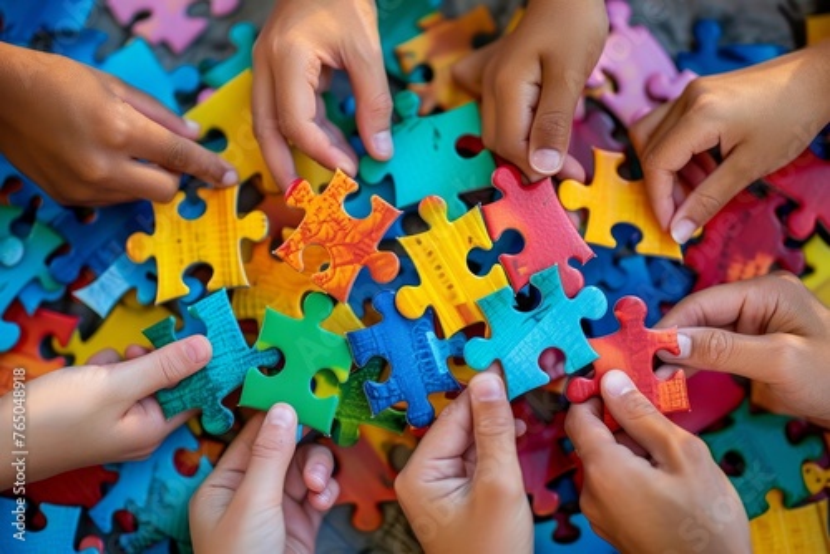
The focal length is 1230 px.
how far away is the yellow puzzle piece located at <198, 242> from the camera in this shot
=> about 54.9 cm
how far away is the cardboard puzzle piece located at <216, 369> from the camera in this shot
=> about 52.8 cm
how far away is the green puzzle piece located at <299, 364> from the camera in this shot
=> about 52.0 cm
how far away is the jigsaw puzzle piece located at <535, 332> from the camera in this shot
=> about 51.2 cm
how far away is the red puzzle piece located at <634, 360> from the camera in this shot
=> about 51.7 cm
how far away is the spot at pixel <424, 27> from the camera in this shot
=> about 58.8 cm
